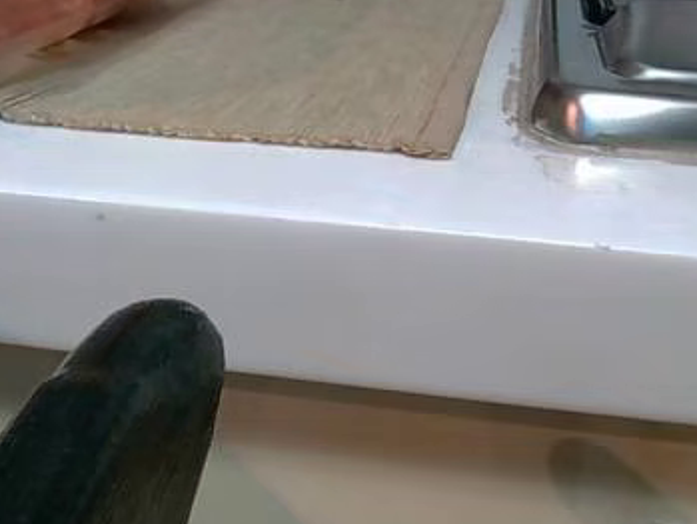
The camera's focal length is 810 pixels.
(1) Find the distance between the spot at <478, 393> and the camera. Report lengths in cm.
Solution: 16.1 cm
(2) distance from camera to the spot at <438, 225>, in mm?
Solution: 151 mm
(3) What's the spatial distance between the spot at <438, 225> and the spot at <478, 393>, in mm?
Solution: 36 mm
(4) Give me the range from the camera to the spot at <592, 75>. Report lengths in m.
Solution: 0.190 m
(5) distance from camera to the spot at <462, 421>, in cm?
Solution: 17.7 cm
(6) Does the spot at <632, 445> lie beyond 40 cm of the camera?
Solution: no
